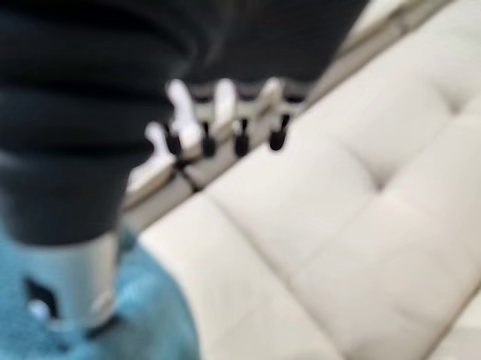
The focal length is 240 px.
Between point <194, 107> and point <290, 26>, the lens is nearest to point <290, 26>.
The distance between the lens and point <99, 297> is 8.1 centimeters.
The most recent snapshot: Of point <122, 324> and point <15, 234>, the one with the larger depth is point <122, 324>.
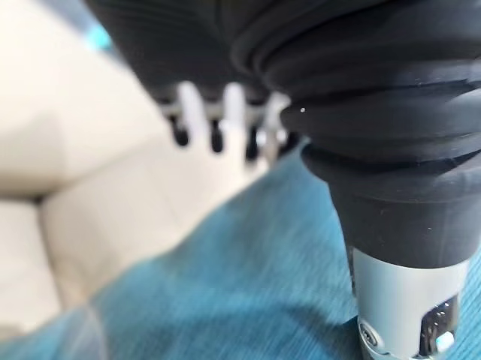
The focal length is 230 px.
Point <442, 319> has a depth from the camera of 7.2 centimeters.
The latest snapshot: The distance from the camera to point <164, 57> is 9.0 centimeters.
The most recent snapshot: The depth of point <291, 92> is 6.7 centimeters.
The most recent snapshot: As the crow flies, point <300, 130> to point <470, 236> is 5.1 centimeters.
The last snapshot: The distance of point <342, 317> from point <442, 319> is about 3.3 centimeters.
